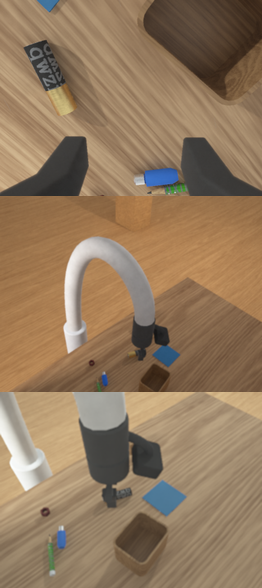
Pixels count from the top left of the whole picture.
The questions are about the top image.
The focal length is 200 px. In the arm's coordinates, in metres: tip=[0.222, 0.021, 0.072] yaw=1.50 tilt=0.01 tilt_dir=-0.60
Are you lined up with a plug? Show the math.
Plug: pixel (157, 177)
Spot straight below the gripper: (135, 78)
Gap right in the image ≈ 0.025 m
Gap up in the image ≈ -0.111 m
Image right, in the arm's axes = (cos(yaw), sin(yaw)) = (cos(1.50), sin(1.50)) = (0.071, 0.997)
Image up, in the arm's axes = (-sin(yaw), cos(yaw)) = (-0.997, 0.071)
Move = gap right * image right + gap up * image up = 0.025 * (0.071, 0.997) + (-0.111) * (-0.997, 0.071) = (0.112, 0.017) m
Target = tip + move = (0.222, 0.021) + (0.112, 0.017) = (0.334, 0.038) m
Length of the move = sqrt(0.112^2 + 0.017^2) = 0.113 m
Lined up (within 0.02 m)? 0.113 >= 0.02, so no
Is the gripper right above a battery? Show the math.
Battery: pixel (51, 77)
Spot straight below the gripper: (135, 78)
Gap right in the image ≈ -0.077 m
Gap up in the image ≈ 0.007 m
Image right, in the arm's axes = (cos(yaw), sin(yaw)) = (cos(1.50), sin(1.50)) = (0.071, 0.997)
Image up, in the arm's axes = (-sin(yaw), cos(yaw)) = (-0.997, 0.071)
Move = gap right * image right + gap up * image up = -0.077 * (0.071, 0.997) + 0.007 * (-0.997, 0.071) = (-0.012, -0.076) m
Target = tip + move = (0.222, 0.021) + (-0.012, -0.076) = (0.210, -0.055) m
Length of the move = sqrt((-0.012)^2 + (-0.076)^2) = 0.077 m
Lined up (within 0.02 m)? 0.077 >= 0.02, so no
